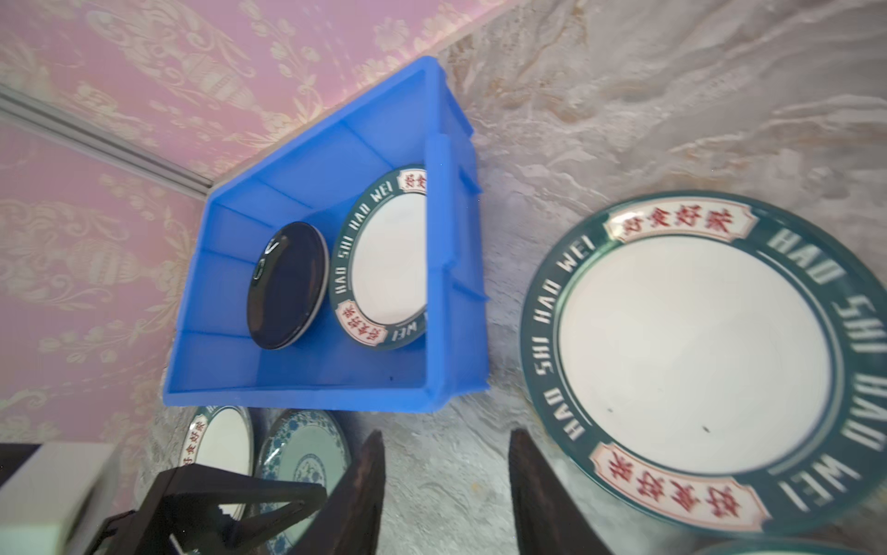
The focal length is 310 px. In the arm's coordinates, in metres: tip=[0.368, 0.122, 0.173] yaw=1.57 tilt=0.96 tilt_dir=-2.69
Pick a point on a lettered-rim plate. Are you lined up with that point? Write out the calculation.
Lettered-rim plate: at (790, 496)
Going straight down, the gripper lands at: (555, 419)
Offset right in the image ≈ 0.107 m
Offset up in the image ≈ -0.029 m
Image right, in the arm's axes = (cos(yaw), sin(yaw)) = (cos(1.57), sin(1.57)) = (0.001, 1.000)
Image up, in the arm's axes = (-sin(yaw), cos(yaw)) = (-1.000, 0.001)
Move = offset right × image right + offset up × image up = 0.107 × (0.001, 1.000) + (-0.029) × (-1.000, 0.001) = (0.029, 0.107) m
Target = tip + move = (0.368, 0.122) + (0.029, 0.107) = (0.397, 0.229) m
Distance to move = √(0.029² + 0.107²) = 0.111 m
Lined up (within 0.02 m)? 0.111 ≥ 0.02, so no
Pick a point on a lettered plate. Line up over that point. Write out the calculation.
Lettered plate: at (703, 338)
Going straight down, the gripper lands at: (555, 419)
Offset right in the image ≈ 0.091 m
Offset up in the image ≈ 0.044 m
Image right, in the arm's axes = (cos(yaw), sin(yaw)) = (cos(1.57), sin(1.57)) = (0.001, 1.000)
Image up, in the arm's axes = (-sin(yaw), cos(yaw)) = (-1.000, 0.001)
Move = offset right × image right + offset up × image up = 0.091 × (0.001, 1.000) + 0.044 × (-1.000, 0.001) = (-0.044, 0.091) m
Target = tip + move = (0.368, 0.122) + (-0.044, 0.091) = (0.324, 0.213) m
Distance to move = √((-0.044)² + 0.091²) = 0.101 m
Already lined up (within 0.02 m)? 0.101 ≥ 0.02, so no
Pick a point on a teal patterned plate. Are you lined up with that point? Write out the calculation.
Teal patterned plate: at (306, 453)
Going straight down, the gripper lands at: (555, 419)
Offset right in the image ≈ -0.270 m
Offset up in the image ≈ -0.040 m
Image right, in the arm's axes = (cos(yaw), sin(yaw)) = (cos(1.57), sin(1.57)) = (0.001, 1.000)
Image up, in the arm's axes = (-sin(yaw), cos(yaw)) = (-1.000, 0.001)
Move = offset right × image right + offset up × image up = -0.270 × (0.001, 1.000) + (-0.040) × (-1.000, 0.001) = (0.040, -0.270) m
Target = tip + move = (0.368, 0.122) + (0.040, -0.270) = (0.408, -0.148) m
Distance to move = √(0.040² + (-0.270)²) = 0.273 m
Lined up (within 0.02 m)? 0.273 ≥ 0.02, so no
